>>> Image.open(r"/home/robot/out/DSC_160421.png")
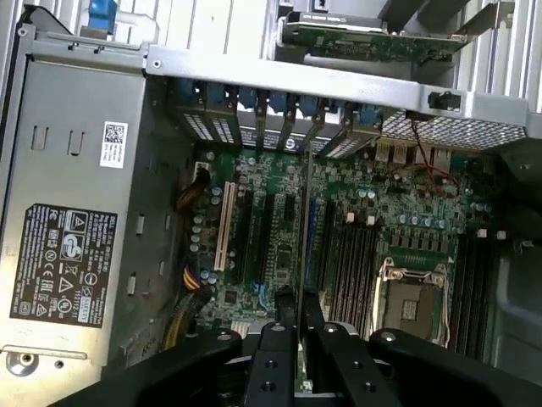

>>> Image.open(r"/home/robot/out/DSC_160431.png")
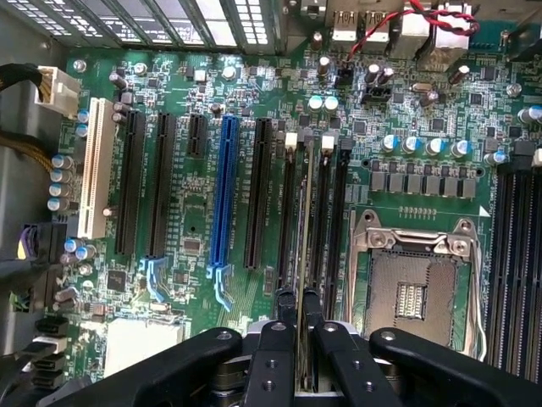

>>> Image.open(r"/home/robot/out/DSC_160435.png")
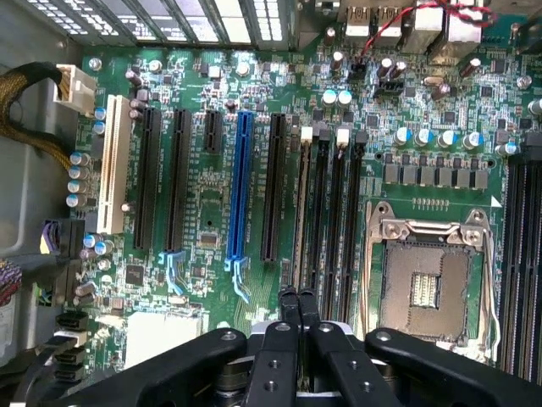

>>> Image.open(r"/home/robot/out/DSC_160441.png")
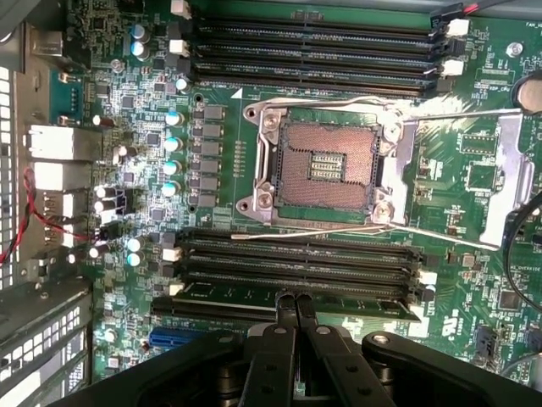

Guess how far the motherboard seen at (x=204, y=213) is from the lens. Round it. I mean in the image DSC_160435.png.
0.21 m

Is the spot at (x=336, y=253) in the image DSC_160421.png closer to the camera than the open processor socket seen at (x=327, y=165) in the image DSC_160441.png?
No

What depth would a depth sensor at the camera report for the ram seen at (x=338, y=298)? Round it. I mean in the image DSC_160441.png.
0.20 m

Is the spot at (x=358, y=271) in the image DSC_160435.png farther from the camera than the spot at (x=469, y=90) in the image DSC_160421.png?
No

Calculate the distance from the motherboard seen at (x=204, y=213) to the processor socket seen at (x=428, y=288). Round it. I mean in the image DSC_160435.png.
0.14 m

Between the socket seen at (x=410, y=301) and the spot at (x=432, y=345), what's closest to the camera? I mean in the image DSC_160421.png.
The spot at (x=432, y=345)

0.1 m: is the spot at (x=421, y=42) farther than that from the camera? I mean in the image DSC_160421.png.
Yes

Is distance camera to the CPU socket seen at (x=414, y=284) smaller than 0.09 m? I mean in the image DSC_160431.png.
No

